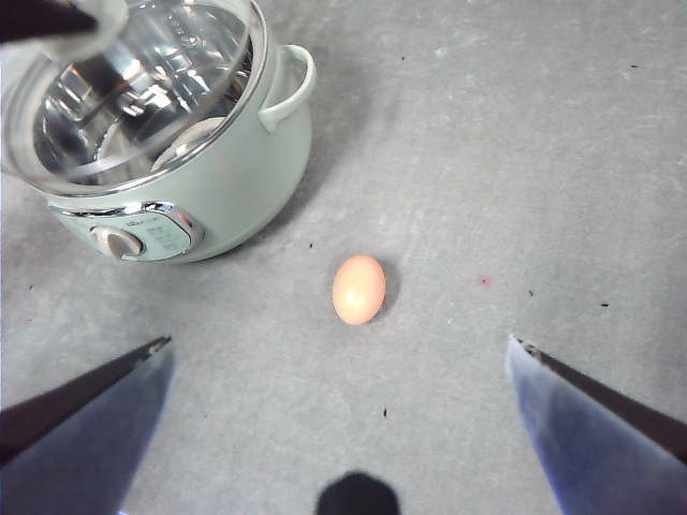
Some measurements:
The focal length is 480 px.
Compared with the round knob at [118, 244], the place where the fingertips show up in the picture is lower.
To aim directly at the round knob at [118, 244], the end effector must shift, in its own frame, down.
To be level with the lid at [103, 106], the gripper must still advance 14 in.
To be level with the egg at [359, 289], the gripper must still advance 9 in.
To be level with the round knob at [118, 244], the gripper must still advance 10 in.
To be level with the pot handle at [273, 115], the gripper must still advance 11 in.
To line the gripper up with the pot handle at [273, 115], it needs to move 2 in left.
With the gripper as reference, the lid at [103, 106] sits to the left.
